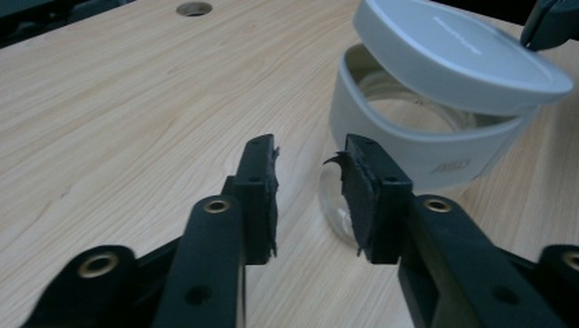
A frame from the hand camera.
Seen from the camera, the spot at pixel 111,284 lies at a depth of 0.055 metres.
Along the camera's viewing axis, the spot at pixel 388,220 is 0.080 metres out.
A string stretched from the spot at pixel 111,284 to the spot at pixel 388,220 would measure 0.066 metres.
Between the spot at pixel 449,208 and the spot at pixel 568,224, the more distant from the lens is the spot at pixel 568,224.
The distance from the camera to the spot at pixel 157,137 minus the distance to the spot at pixel 302,196 comes out to 0.033 metres.
In this image, the depth of the spot at pixel 206,228 is roughly 0.069 metres.
The distance of the spot at pixel 302,196 from the spot at pixel 568,224 is about 0.186 metres.
